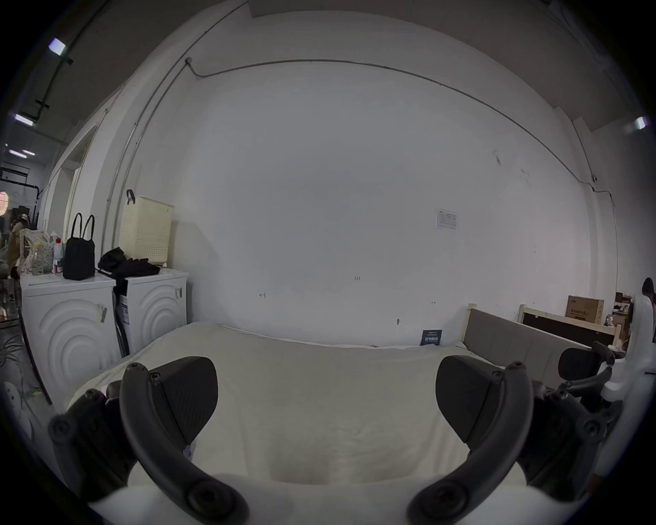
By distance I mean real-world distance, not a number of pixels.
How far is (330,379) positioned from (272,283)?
2.541 ft

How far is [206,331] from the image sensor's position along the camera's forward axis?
103.7 cm

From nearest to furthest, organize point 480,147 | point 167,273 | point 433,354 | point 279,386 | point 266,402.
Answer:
point 266,402 < point 279,386 < point 167,273 < point 433,354 < point 480,147

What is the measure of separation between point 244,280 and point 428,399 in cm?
134.0

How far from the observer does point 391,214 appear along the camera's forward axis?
1.318 metres

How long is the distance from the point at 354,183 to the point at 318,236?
18.55 inches

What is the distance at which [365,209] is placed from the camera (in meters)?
1.319

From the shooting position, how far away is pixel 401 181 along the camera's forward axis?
4.319 ft

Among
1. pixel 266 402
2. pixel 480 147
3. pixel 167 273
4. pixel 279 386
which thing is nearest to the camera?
pixel 266 402

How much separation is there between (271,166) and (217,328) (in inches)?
48.82

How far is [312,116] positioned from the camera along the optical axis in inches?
52.06

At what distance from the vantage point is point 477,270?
1310 mm

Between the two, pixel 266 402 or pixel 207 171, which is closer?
pixel 266 402

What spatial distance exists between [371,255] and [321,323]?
1.918 ft

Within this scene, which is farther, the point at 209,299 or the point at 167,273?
the point at 209,299

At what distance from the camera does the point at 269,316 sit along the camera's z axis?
1322 mm

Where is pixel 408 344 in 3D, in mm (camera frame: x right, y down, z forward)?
(605, 617, 1311)

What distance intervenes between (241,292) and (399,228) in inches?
49.08

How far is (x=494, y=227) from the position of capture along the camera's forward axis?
130.7cm

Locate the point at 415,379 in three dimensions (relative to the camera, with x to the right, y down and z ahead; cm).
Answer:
(44.0, 59.1, 80.6)

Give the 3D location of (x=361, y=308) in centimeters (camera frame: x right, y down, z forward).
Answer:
(23.0, 31.9, 131.6)

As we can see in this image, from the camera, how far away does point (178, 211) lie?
134.1 cm
